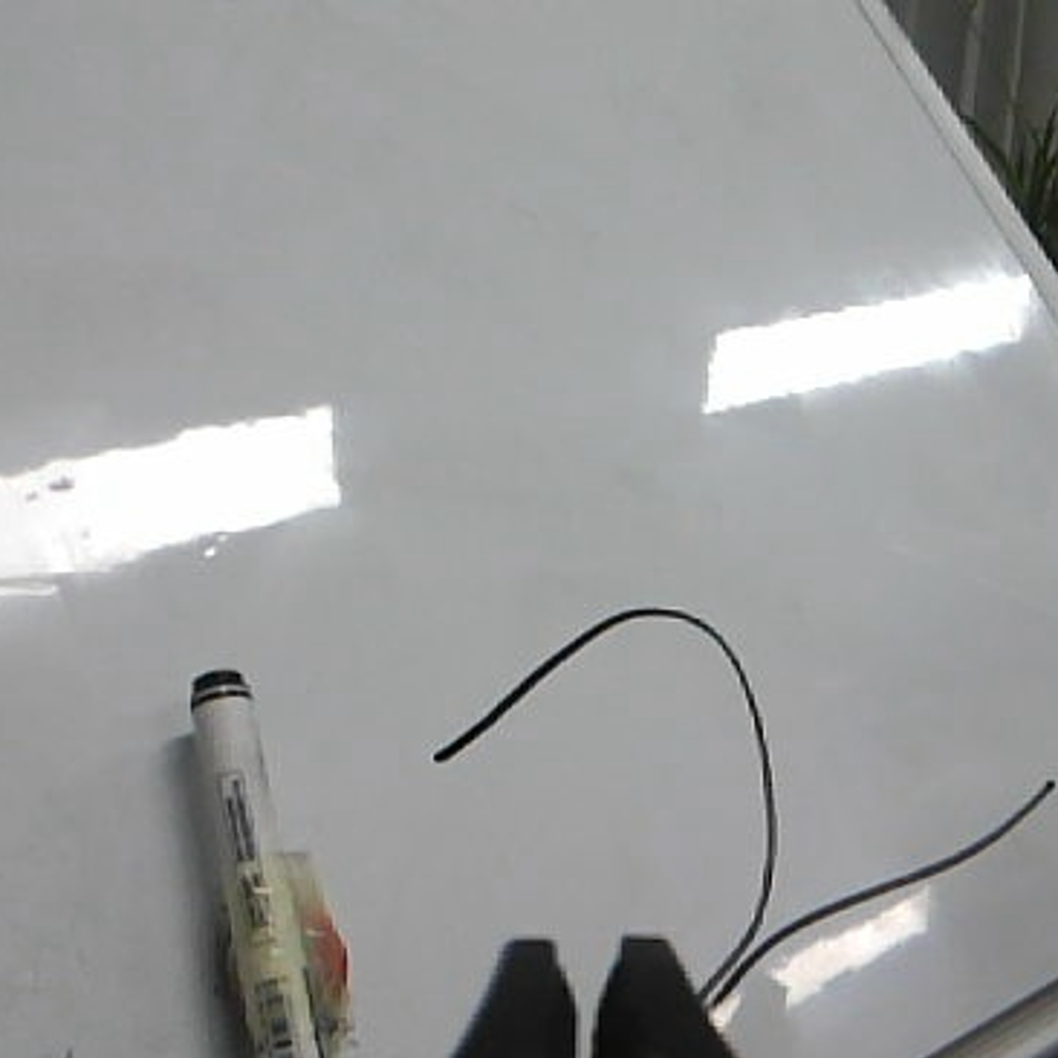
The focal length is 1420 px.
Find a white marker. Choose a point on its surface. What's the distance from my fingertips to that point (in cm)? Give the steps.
Where the fingertips would meet: pixel (580, 1041), depth ≈ 11.6 cm
White marker: pixel (267, 923), depth ≈ 34.2 cm
Ahead = object depth − fingertip depth = 34.2 − 11.6 = 22.6 cm
Right of the fingertips ≈ -7.6 cm
Down from the fingertips ≈ 3.6 cm
Distance = √(ahead² + right² + down²) = √(22.6² + (-7.6)² + 3.6²) = 24.1 cm
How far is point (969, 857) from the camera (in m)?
0.490
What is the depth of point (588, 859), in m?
0.411
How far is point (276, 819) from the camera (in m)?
0.370
